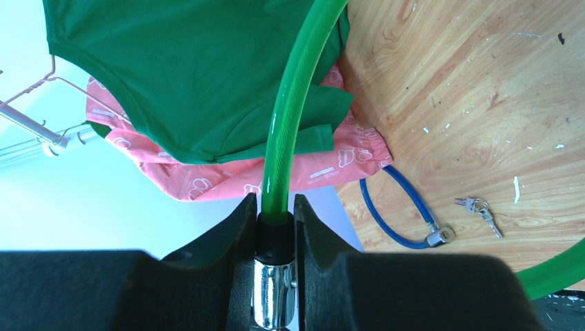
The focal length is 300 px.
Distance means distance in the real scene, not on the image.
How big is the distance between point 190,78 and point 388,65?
0.988ft

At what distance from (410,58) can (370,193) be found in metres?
0.34

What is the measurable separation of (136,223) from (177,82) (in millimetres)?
565

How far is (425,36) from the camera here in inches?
14.17

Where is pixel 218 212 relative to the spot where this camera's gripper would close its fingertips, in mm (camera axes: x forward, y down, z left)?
(728, 123, 205)

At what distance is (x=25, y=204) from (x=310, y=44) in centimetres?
105.2

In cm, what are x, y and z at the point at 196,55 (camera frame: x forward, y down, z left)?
(45.7, -16.8, 14.3)

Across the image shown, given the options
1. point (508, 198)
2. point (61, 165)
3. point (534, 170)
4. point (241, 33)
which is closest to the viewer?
point (534, 170)

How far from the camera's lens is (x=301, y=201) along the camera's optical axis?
0.13 metres

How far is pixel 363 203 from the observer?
72.0 centimetres

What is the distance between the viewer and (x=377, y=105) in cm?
50.8

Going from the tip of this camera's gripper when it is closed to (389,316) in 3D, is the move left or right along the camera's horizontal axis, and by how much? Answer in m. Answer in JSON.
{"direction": "right", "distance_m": 0.016}

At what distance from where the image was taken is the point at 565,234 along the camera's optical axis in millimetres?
287

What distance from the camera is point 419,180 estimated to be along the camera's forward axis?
476 mm

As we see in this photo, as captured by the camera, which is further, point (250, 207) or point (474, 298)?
point (250, 207)

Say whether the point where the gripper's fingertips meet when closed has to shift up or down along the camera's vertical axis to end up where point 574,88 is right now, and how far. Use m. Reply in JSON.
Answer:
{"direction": "up", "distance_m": 0.080}

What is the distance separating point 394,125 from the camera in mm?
485

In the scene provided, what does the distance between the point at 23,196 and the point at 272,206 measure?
3.392 ft

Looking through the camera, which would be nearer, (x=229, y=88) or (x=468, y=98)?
(x=468, y=98)

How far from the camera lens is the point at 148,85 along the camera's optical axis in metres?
0.43

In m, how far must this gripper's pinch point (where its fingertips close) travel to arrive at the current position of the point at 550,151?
0.28

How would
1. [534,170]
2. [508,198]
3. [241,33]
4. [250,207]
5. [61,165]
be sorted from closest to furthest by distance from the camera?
[250,207]
[534,170]
[508,198]
[241,33]
[61,165]

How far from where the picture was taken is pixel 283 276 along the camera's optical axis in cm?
12.3

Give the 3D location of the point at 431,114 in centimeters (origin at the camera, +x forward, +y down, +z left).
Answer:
(39.7, -6.7, -19.1)

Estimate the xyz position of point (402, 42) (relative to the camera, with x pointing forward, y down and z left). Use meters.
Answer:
(0.400, -0.165, -0.153)

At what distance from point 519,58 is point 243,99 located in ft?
1.13

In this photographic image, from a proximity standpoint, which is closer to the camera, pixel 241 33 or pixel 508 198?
pixel 508 198
